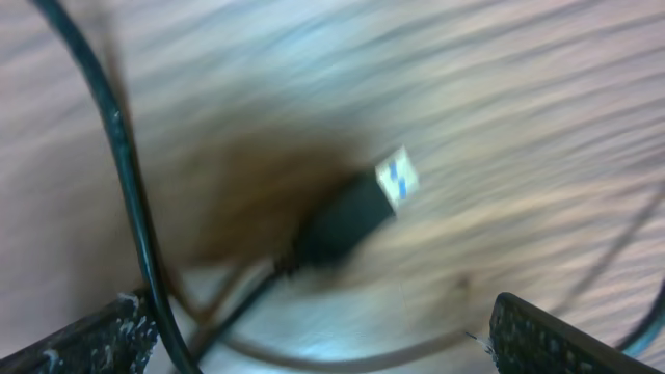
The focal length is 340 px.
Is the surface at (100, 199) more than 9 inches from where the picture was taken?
Nope
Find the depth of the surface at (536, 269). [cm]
About 11.7 centimeters
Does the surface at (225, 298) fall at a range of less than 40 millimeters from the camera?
Nope
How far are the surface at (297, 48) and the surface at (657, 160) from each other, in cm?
About 13.1 centimeters
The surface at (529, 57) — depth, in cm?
About 10.7 centimeters
